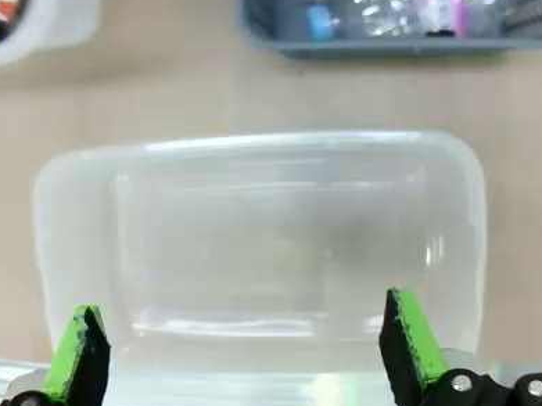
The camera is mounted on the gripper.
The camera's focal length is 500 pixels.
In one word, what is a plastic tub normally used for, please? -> Storage
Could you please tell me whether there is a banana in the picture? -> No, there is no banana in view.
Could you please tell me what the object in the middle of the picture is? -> It is an empty, clear plastic container.
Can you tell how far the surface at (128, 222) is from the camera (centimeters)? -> 45.3
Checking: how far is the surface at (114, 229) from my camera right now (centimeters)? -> 45.6
